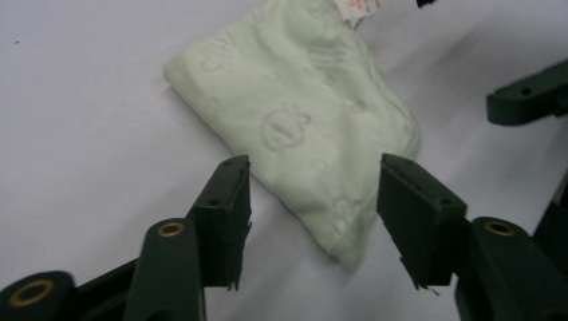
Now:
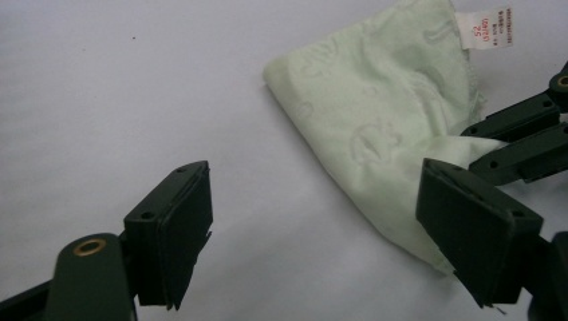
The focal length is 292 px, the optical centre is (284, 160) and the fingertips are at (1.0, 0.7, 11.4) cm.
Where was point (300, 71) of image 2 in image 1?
[200, 66]
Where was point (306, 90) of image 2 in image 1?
[209, 85]
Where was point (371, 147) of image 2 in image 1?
[282, 130]
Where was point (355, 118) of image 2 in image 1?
[262, 105]
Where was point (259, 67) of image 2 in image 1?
[158, 68]
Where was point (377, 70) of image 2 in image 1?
[275, 54]
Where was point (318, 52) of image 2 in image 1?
[215, 46]
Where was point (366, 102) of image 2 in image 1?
[270, 88]
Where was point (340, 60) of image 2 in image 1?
[239, 51]
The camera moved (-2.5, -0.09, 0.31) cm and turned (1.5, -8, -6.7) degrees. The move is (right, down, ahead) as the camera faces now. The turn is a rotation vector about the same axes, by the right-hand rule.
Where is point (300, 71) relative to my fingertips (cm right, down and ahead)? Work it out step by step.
Match in image 1: (200, 66)
Lens distortion: small
Without the rotation = (200, 66) rotated by (-1.5, 8, 6.7) degrees = (254, 70)
Shift in x = 254 − 300 = -46 px
Pixels from centre = 254 − 284 = -30 px
Depth = (focal length × move right − pixels from centre × move ahead) / shift = (292 × (-2.5) − (-30) × 0.31) / (-46) = (-730 − (-9.3)) / (-46) = -720.7 / (-46) = 15.7 cm
Right of the camera = (x − centre x) × depth / focal length = (300 − 284) × 15.7 / 292 = 0.9 cm
Down from the camera = (y − centre y) × depth / focal length = (71 − 160) × 15.7 / 292 = -4.8 cm
Offset = (right, down, depth) − fingertips = (0.9, -4.8, 15.7) − (1.0, 0.7, 11.4) = (-0.1, -5.5, 4.3) cm
If I closed now, would that point be between the fingertips? no
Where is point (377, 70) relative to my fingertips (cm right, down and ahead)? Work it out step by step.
Match in image 1: (275, 54)
Lens distortion: small
Without the rotation = (275, 54) rotated by (-1.5, 8, 6.7) degrees = (328, 64)
Shift in x = 328 − 377 = -49 px
Pixels from centre = 328 − 284 = 44 px
Depth = (focal length × move right − pixels from centre × move ahead) / shift = (292 × (-2.5) − 44 × 0.31) / (-49) = (-730 − 13.64) / (-49) = -743.64 / (-49) = 15.2 cm
Right of the camera = (x − centre x) × depth / focal length = (377 − 284) × 15.2 / 292 = 4.8 cm
Down from the camera = (y − centre y) × depth / focal length = (70 − 160) × 15.2 / 292 = -4.7 cm
Offset = (right, down, depth) − fingertips = (4.8, -4.7, 15.2) − (1.0, 0.7, 11.4) = (3.8, -5.4, 3.8) cm
If I closed now, would that point be between the fingertips? no
